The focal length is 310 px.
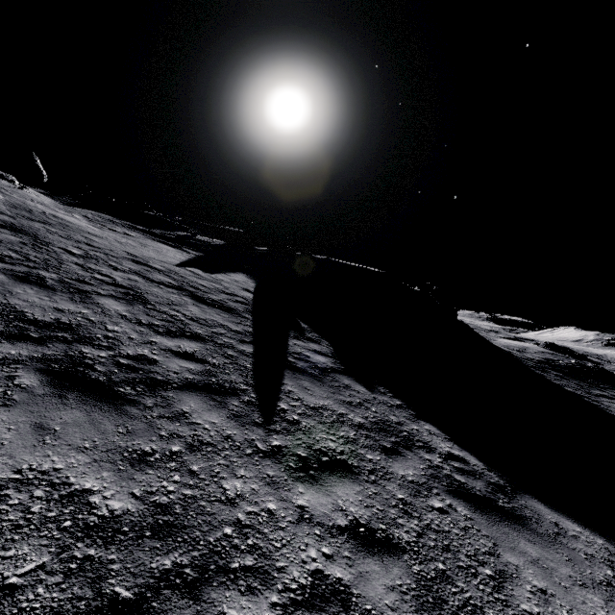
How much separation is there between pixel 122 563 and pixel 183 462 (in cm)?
110

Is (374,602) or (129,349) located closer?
(374,602)

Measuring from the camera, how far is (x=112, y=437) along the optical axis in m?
3.32

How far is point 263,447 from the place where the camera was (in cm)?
405

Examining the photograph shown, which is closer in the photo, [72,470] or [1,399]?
[72,470]

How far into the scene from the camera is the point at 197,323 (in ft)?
25.3

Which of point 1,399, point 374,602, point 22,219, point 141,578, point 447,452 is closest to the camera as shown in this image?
point 141,578

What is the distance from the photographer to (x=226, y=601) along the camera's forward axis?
225 centimetres

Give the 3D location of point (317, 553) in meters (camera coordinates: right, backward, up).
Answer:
(0.09, -2.86, -2.29)

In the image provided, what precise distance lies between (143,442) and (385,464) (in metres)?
3.38

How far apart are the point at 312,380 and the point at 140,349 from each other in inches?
138

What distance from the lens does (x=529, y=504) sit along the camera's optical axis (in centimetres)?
505

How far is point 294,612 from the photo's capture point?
7.64 ft

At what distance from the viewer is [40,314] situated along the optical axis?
17.5 feet

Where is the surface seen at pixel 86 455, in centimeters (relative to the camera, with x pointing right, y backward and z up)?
(-215, -299, -144)

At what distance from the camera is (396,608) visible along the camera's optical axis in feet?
8.63

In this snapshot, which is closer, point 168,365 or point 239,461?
point 239,461

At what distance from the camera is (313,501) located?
3.46 meters

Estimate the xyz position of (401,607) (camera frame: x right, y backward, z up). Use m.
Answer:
(0.81, -2.65, -2.59)

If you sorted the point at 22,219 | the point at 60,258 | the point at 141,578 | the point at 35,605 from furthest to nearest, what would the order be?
the point at 22,219, the point at 60,258, the point at 141,578, the point at 35,605

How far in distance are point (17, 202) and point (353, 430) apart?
19.1m

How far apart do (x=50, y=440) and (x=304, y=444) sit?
9.60ft

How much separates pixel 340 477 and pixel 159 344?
13.2 ft
